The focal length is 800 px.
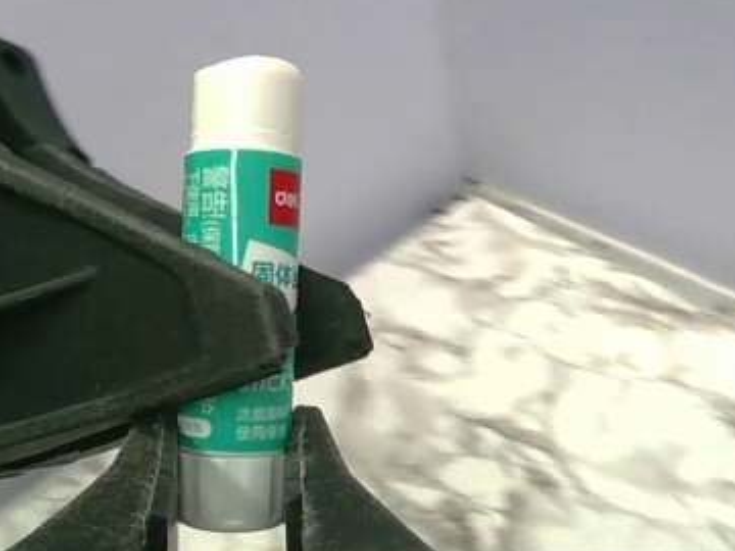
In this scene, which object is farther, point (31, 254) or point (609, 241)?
point (609, 241)

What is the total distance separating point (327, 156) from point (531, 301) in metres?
0.24

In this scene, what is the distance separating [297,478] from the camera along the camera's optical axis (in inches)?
4.17

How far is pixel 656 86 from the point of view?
0.66 meters

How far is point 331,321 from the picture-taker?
0.14 meters

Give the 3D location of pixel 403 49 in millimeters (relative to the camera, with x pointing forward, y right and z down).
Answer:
(813, 33, -223)

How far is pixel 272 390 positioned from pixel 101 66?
0.57 m

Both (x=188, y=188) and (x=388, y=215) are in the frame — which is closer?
(x=188, y=188)

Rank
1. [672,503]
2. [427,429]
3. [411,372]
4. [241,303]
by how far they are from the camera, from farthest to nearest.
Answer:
[411,372], [427,429], [672,503], [241,303]

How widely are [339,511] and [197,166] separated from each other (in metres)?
0.06

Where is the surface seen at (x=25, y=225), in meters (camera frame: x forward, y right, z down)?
(0.129, -0.057, -0.008)

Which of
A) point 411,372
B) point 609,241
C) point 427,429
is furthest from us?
point 609,241

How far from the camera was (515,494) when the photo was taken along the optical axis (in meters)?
0.59

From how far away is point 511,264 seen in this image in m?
0.79

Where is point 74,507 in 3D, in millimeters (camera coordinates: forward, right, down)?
(92, -35, 28)

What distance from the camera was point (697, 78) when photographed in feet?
2.07

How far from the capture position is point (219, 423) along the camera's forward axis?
12.2 centimetres

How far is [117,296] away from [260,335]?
2.5 cm

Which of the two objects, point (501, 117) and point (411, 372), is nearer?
point (411, 372)

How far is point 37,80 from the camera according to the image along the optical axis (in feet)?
0.63

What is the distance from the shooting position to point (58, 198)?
0.13m

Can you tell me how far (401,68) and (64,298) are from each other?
733 millimetres

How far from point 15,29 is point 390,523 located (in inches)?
23.26
